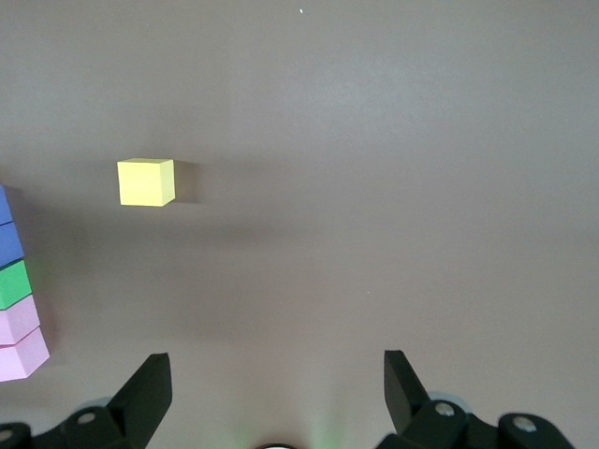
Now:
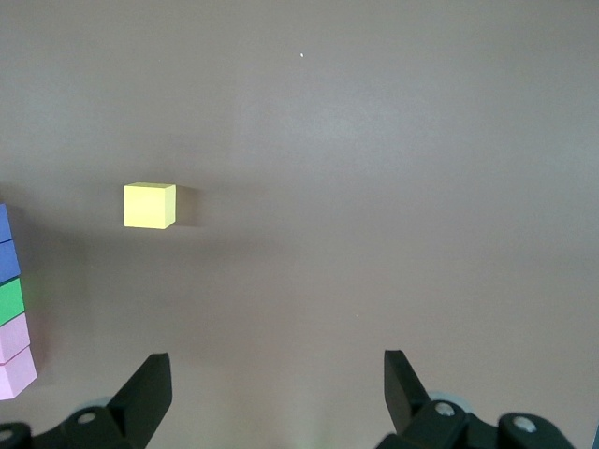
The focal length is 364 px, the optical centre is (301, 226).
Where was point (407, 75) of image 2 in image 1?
[419, 28]
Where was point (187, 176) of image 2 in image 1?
[185, 150]
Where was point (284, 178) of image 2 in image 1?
[286, 148]
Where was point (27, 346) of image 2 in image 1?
[37, 327]
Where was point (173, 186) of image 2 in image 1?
[170, 161]
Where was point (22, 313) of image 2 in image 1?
[30, 295]
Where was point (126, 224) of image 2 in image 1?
[123, 202]
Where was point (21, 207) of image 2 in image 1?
[18, 187]
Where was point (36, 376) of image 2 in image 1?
[48, 356]
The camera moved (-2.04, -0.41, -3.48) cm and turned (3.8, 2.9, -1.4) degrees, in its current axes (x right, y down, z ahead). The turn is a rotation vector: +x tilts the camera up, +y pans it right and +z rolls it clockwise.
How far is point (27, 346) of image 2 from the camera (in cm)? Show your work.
Match in image 1: (37, 327)
Lens distortion: small
Corrected for the turn = (37, 327) rotated by (-3.8, -2.9, 1.4) degrees = (-1, 351)
Disparity in x = -1 − 27 = -28 px
Pixels from centre = -1 − 301 = -302 px
Depth = (focal length × move right − pixels from centre × move ahead) / disparity = (364 × (-2.04) − (-302) × (-3.48)) / (-28) = (-742.56 − 1050.96) / (-28) = -1793.52 / (-28) = 64.1 cm
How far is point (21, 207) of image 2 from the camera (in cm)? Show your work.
Match in image 1: (18, 187)
Lens distortion: small
Corrected for the turn = (18, 187) rotated by (-3.8, -2.9, 1.4) degrees = (-10, 203)
Disparity in x = -10 − 21 = -31 px
Pixels from centre = -10 − 301 = -311 px
Depth = (focal length × move right − pixels from centre × move ahead) / disparity = (364 × (-2.04) − (-311) × (-3.48)) / (-31) = (-742.56 − 1082.28) / (-31) = -1824.84 / (-31) = 58.9 cm
